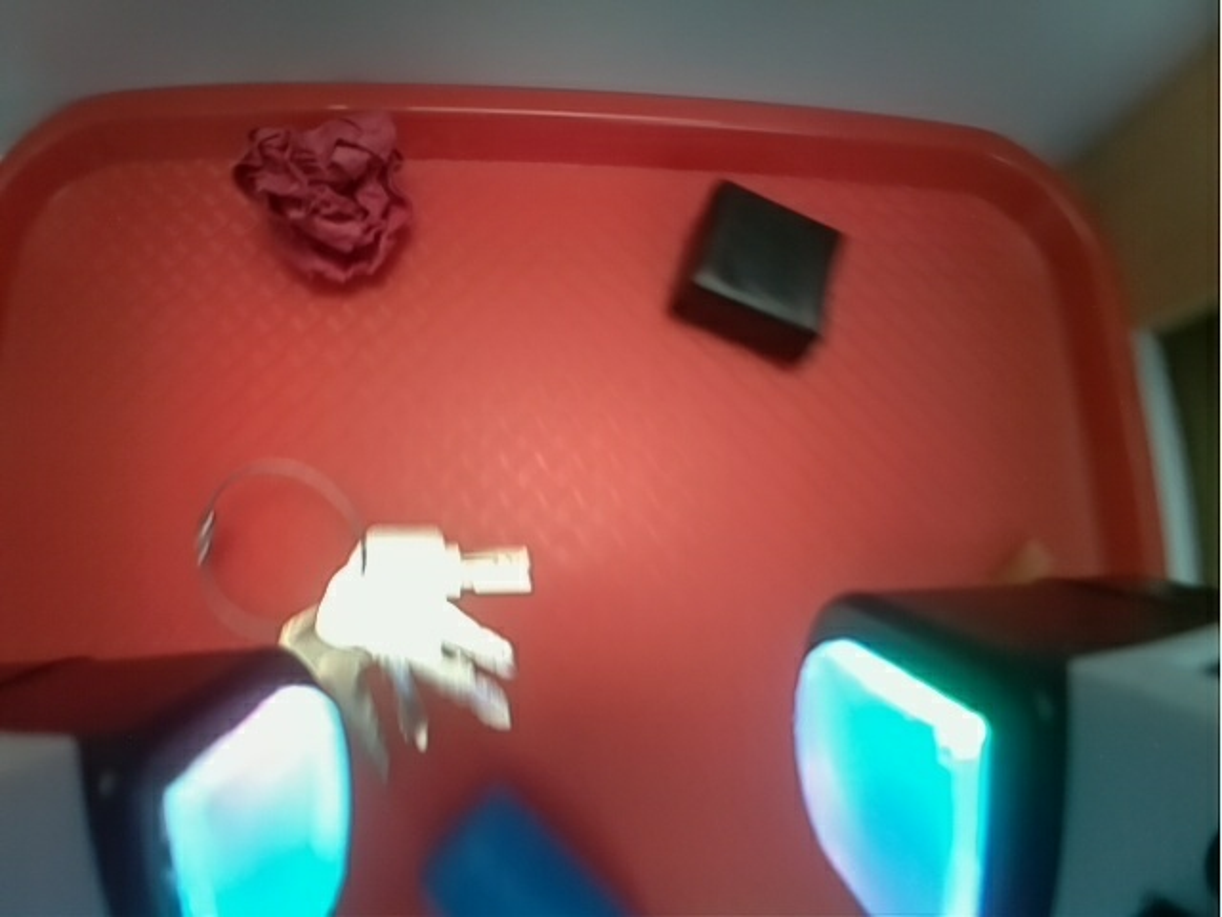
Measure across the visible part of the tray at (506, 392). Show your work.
Actual span ≈ 25.3 cm
Edges: (580, 94), (580, 854)
Span in the image = 854 − 94 = 760 px
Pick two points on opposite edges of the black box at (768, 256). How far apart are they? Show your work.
Actual span ≈ 4.7 cm
Edges: (733, 338), (789, 210)
Span in the image = √((789 − 733)² + (338 − 210)²) = 140 px
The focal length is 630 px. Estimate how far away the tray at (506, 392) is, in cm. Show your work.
Depth = focal length × actual span / span in the image = 630 × 25.3 / 760 = 21.0 cm
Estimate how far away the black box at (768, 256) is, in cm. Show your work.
Depth = focal length × actual span / span in the image = 630 × 4.7 / 140 = 21.1 cm
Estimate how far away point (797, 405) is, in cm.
21.5
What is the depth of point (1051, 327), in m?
0.230
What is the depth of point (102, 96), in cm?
21.2
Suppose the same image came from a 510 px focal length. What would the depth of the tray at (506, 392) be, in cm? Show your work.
Depth = focal length × actual span / span in the image = 510 × 25.3 / 760 = 17.0 cm
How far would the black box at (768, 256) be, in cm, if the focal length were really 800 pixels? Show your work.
Depth = focal length × actual span / span in the image = 800 × 4.7 / 140 = 26.9 cm
